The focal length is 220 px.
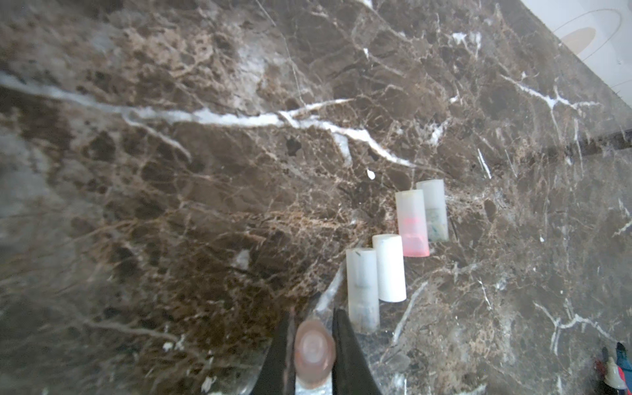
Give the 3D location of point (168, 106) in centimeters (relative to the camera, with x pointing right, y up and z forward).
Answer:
(-5.9, 3.5, 9.0)

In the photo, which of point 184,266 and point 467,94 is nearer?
point 184,266

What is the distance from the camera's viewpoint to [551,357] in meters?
0.198

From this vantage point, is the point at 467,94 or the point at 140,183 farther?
the point at 467,94

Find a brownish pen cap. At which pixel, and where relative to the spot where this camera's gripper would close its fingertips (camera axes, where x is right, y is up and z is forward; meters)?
(315, 352), offset (0.001, 0.001, -0.020)

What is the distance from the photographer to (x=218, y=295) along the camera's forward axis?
92 mm

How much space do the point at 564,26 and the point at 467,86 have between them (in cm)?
29.0

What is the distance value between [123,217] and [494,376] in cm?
24.7

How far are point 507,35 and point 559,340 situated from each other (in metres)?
0.279

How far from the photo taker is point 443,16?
0.579 ft

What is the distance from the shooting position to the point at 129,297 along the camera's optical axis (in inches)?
3.13

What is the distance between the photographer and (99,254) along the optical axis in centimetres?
7.7

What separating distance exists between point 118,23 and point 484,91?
24.9 cm

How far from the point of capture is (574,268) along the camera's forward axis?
0.767 feet

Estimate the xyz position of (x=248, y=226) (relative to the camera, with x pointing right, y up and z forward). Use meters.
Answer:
(-0.029, -0.012, 0.099)

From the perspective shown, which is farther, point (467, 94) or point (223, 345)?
point (467, 94)

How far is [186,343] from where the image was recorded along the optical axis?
0.280ft

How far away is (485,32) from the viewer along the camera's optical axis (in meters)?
0.202
